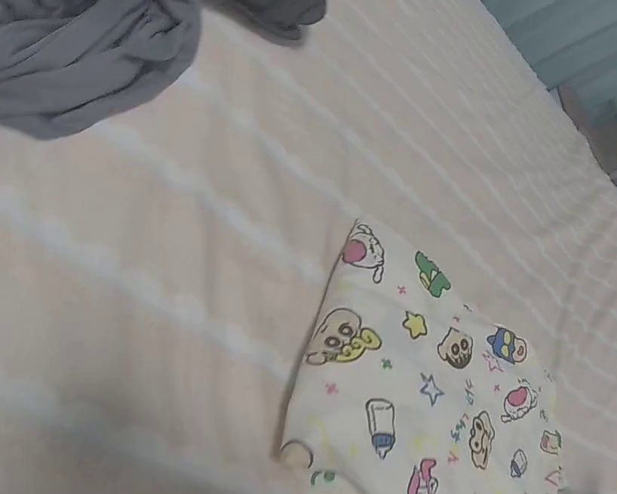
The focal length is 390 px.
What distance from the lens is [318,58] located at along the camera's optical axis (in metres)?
0.41

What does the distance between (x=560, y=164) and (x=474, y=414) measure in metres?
0.88

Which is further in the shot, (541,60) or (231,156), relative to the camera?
(541,60)

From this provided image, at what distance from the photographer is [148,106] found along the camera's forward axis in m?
0.28

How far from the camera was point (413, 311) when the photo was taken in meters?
0.29

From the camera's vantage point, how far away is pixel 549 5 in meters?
1.25

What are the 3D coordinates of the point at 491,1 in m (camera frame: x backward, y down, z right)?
(-1.330, -0.987, 0.605)

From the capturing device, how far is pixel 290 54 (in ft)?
1.28

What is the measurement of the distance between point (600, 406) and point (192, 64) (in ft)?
2.46

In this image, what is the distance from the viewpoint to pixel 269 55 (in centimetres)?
37.2

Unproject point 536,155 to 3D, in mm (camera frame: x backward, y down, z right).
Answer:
(-785, -230, 486)

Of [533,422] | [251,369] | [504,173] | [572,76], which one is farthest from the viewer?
[572,76]

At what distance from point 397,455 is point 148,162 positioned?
0.798 ft

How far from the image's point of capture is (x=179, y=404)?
0.21 m

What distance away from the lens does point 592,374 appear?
537mm

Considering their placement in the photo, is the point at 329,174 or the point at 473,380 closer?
the point at 473,380

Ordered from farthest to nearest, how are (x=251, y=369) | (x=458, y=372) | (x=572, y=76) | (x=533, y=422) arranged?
(x=572, y=76), (x=533, y=422), (x=458, y=372), (x=251, y=369)

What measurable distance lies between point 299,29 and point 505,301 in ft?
1.27

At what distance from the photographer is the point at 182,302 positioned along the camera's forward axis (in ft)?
0.77

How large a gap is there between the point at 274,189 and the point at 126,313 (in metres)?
0.14

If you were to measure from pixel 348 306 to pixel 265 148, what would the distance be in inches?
5.63

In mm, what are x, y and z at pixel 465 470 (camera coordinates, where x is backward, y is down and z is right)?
(-250, 170, 111)

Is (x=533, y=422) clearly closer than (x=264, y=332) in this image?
No
